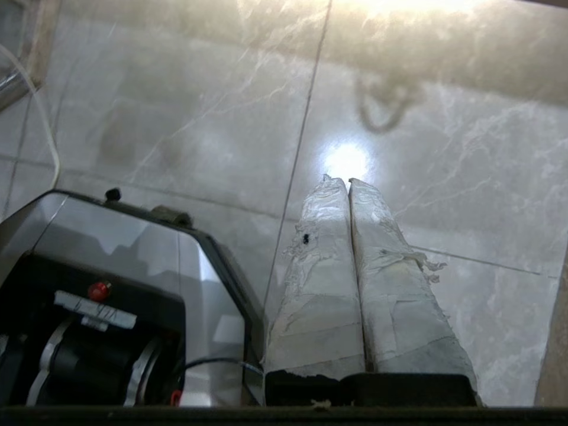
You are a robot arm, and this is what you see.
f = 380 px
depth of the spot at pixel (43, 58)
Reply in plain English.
The spot at pixel (43, 58) has a depth from the camera of 80.4 centimeters.
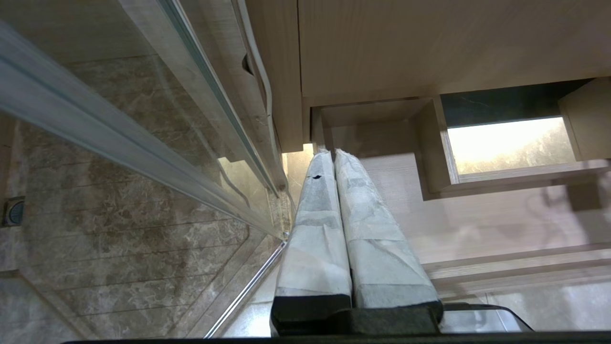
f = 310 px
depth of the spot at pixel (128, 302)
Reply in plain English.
The spot at pixel (128, 302) has a depth from the camera of 86.1 centimeters.
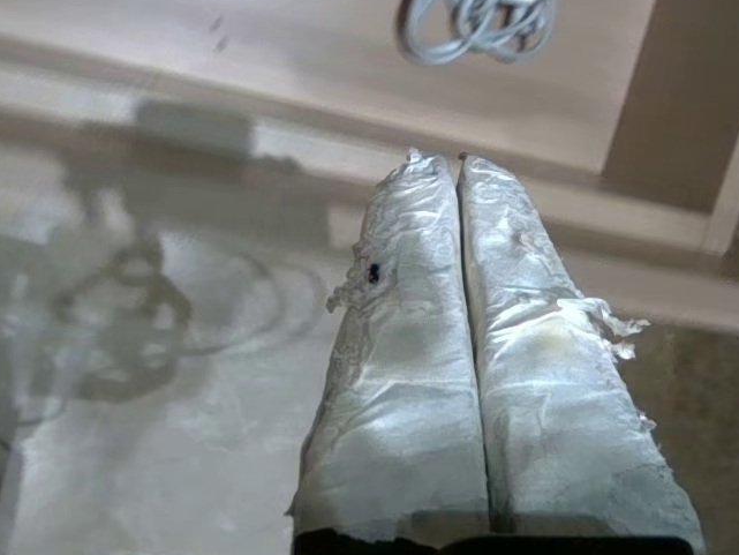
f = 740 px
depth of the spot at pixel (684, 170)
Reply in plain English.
The spot at pixel (684, 170) has a depth from the camera of 41.8 centimeters.
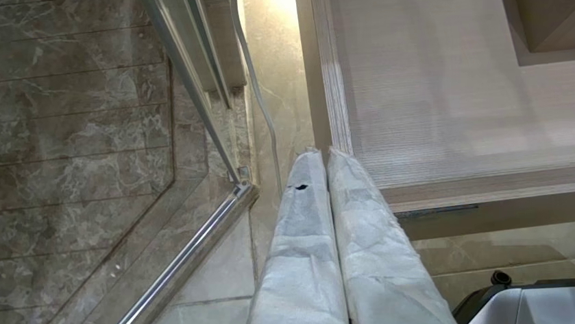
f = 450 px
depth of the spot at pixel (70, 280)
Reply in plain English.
The spot at pixel (70, 280) has a depth from the camera of 63.7 centimeters.
